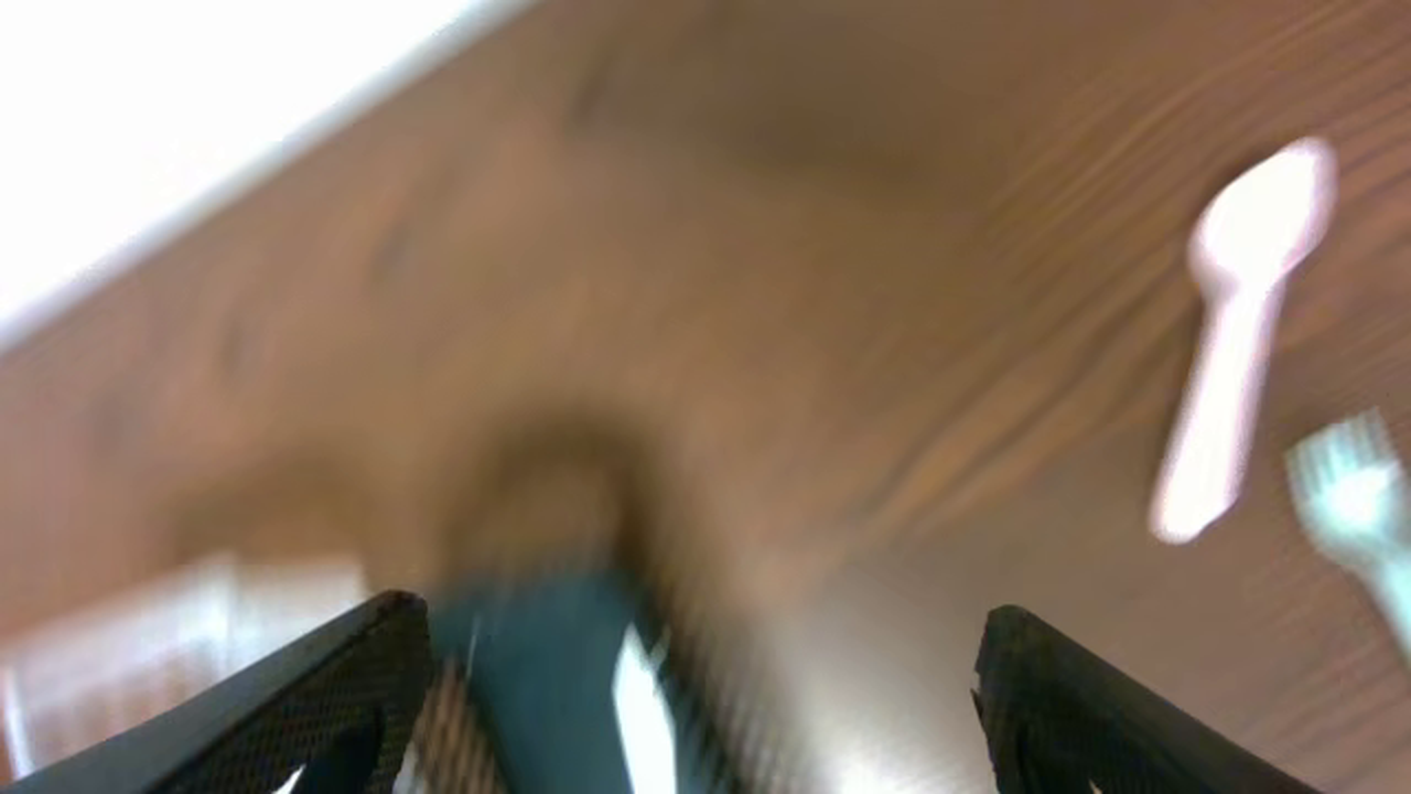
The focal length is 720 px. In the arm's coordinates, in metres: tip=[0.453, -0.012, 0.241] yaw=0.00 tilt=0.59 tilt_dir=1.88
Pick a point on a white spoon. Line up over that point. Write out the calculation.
White spoon: at (1262, 228)
Going straight down, the gripper lands at: (809, 537)
Error right in the image ≈ 0.201 m
Error up in the image ≈ 0.137 m
Image right, in the arm's axes = (cos(yaw), sin(yaw)) = (cos(0.00), sin(0.00)) = (1.000, 0.000)
Image up, in the arm's axes = (-sin(yaw), cos(yaw)) = (0.000, 1.000)
Move = error right × image right + error up × image up = 0.201 × (1.000, 0.000) + 0.137 × (0.000, 1.000) = (0.201, 0.137) m
New position = tip + move = (0.453, -0.012) + (0.201, 0.137) = (0.654, 0.125) m
Distance to move = √(0.201² + 0.137²) = 0.243 m
Already lined up (within 0.02 m)? 0.243 ≥ 0.02, so no
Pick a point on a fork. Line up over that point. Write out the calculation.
Fork: at (1350, 486)
Going straight down, the gripper lands at: (809, 537)
Error right in the image ≈ 0.225 m
Error up in the image ≈ 0.024 m
Image right, in the arm's axes = (cos(yaw), sin(yaw)) = (cos(0.00), sin(0.00)) = (1.000, 0.000)
Image up, in the arm's axes = (-sin(yaw), cos(yaw)) = (0.000, 1.000)
Move = error right × image right + error up × image up = 0.225 × (1.000, 0.000) + 0.024 × (0.000, 1.000) = (0.225, 0.024) m
New position = tip + move = (0.453, -0.012) + (0.225, 0.024) = (0.678, 0.012) m
Distance to move = √(0.225² + 0.024²) = 0.226 m
Already lined up (within 0.02 m)? 0.226 ≥ 0.02, so no
